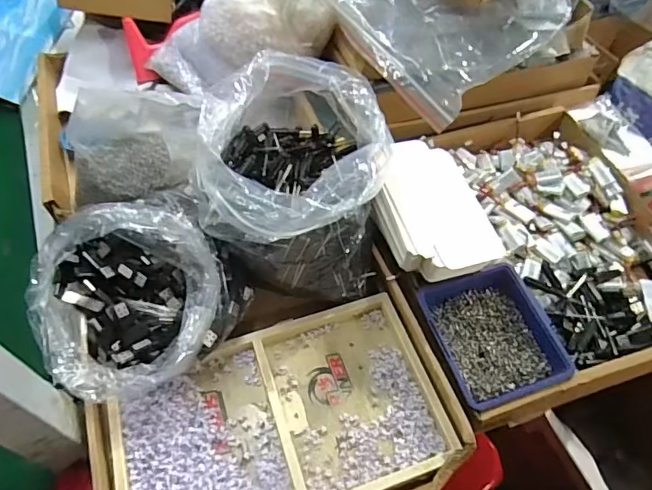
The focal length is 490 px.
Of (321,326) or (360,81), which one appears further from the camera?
(321,326)

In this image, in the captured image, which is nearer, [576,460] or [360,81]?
[360,81]

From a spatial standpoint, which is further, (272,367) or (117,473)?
(272,367)

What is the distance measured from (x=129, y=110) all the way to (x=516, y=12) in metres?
0.58

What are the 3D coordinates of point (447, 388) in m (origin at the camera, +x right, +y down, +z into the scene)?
(0.122, 0.144, 0.494)

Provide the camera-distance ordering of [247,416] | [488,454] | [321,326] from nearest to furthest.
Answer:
1. [247,416]
2. [321,326]
3. [488,454]

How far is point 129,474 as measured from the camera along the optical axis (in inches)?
18.58

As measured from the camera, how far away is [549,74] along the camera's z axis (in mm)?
736

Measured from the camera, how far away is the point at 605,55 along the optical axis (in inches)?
53.30

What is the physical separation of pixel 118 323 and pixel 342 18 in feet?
1.55

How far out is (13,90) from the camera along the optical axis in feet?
2.67

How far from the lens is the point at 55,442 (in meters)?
0.43

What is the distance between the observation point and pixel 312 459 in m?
0.49

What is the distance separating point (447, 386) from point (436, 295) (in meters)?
0.11

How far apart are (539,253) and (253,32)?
0.47 metres

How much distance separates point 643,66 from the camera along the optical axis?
4.183 ft

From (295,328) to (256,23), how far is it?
16.19 inches

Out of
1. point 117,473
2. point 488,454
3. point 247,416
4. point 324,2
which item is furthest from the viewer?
point 488,454

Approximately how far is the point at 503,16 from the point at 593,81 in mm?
226

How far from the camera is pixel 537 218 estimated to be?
62.4 cm

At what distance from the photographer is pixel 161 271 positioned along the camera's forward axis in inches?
22.02

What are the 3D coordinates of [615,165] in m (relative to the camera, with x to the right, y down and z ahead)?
(0.406, -0.111, 0.689)

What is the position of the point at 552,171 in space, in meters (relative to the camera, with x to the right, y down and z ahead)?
(0.300, -0.097, 0.653)
